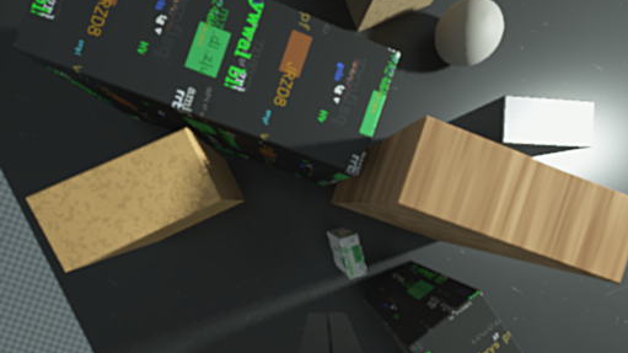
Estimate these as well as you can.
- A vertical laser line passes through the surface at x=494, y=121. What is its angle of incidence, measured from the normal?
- Approx. 90°.
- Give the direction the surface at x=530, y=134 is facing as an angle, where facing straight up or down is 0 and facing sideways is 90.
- Approx. 0°.
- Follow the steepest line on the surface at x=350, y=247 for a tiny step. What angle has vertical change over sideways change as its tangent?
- Approx. 1°.
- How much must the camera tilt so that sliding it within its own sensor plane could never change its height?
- Approx. 8°.
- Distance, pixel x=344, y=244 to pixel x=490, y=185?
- Approx. 0.127m.
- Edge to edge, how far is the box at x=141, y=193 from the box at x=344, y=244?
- Approx. 0.084m.
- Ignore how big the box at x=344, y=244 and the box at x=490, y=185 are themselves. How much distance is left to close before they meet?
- Approx. 0.020m.
